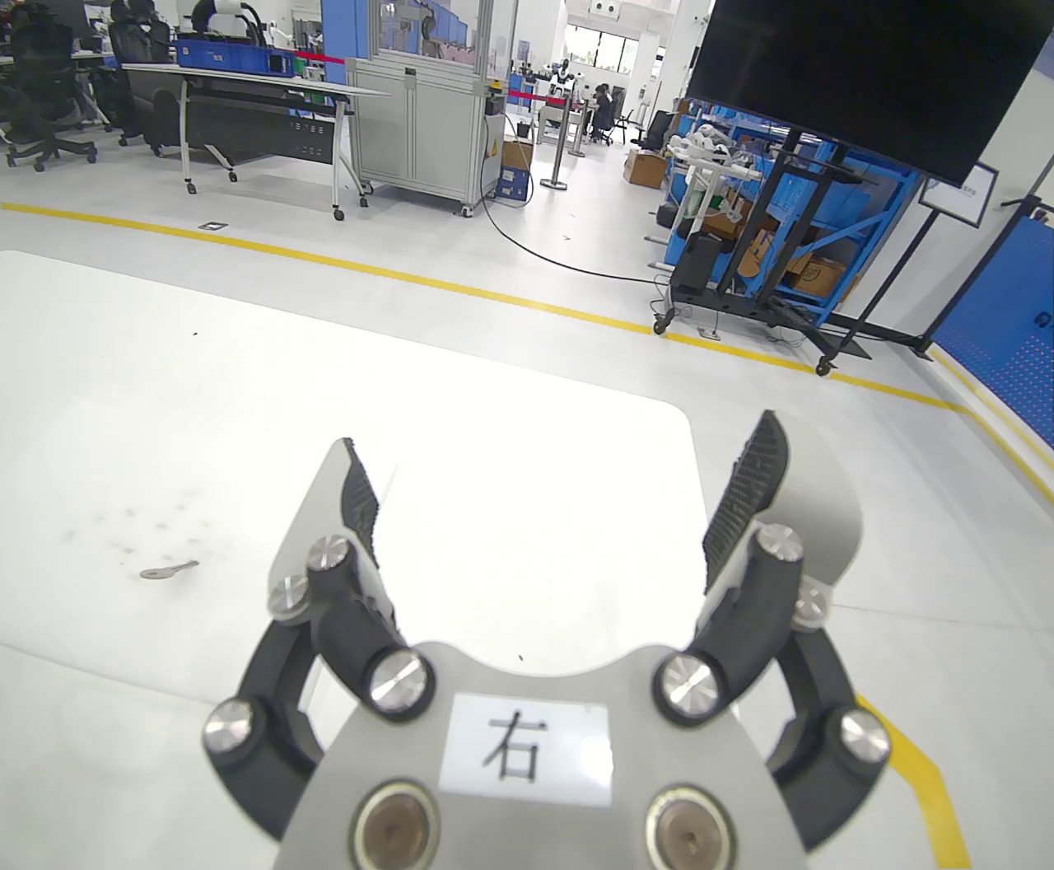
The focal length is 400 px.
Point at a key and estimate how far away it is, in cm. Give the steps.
Location: (169, 569)
Endpoints: (140, 577), (197, 565)
Apparent span = √((197 - 140)² + (577 - 565)²) = 58 px
Real span ≈ 3.7 cm
Distance = focal length · real span / apparent span = 400 · 3.7 / 58 = 25.5 cm
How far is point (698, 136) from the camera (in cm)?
278.5
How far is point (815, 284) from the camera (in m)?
2.59
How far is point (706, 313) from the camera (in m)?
2.51
